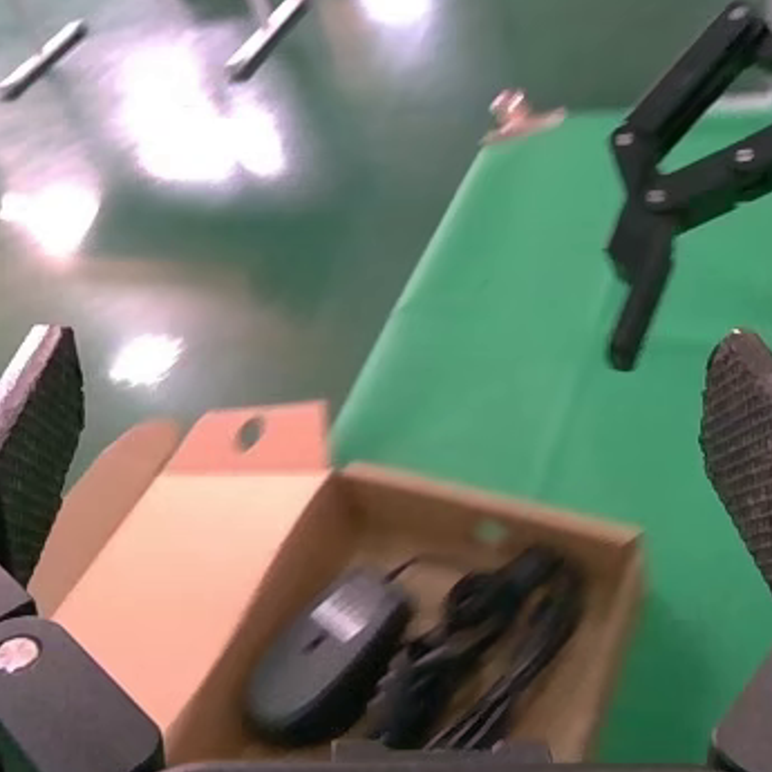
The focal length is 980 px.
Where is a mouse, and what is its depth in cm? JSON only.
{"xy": [323, 650], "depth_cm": 50.1}
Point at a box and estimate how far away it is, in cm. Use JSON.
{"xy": [500, 518], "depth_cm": 51.4}
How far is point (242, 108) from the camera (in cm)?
276.2
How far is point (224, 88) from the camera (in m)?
2.892
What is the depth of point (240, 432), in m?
0.644
